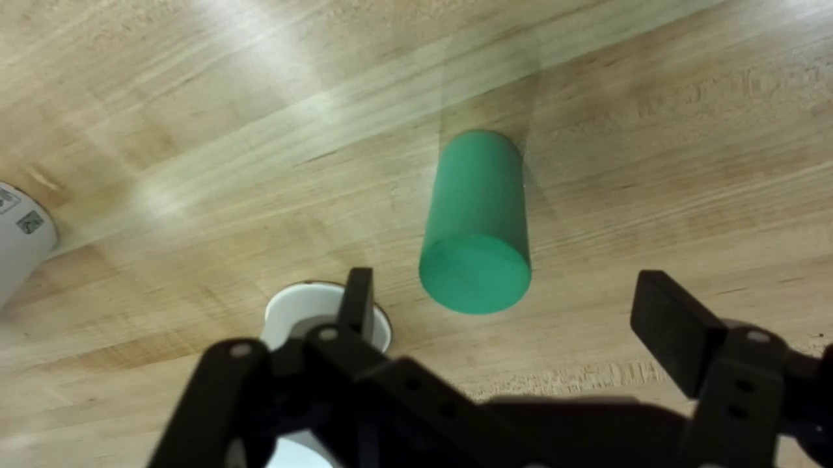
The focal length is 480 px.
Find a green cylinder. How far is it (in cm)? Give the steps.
Pixel: (476, 270)
Endpoints: (427, 222), (526, 222)
Apparent span = 526 - 427 = 99 px
True span ≈ 3.5 cm
Distance = focal length × true span / apparent span = 480 × 3.5 / 99 = 17.0 cm
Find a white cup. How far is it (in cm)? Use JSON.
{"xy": [27, 226], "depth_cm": 27.0}
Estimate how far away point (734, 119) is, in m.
0.20
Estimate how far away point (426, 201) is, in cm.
24.5
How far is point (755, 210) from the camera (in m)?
0.22
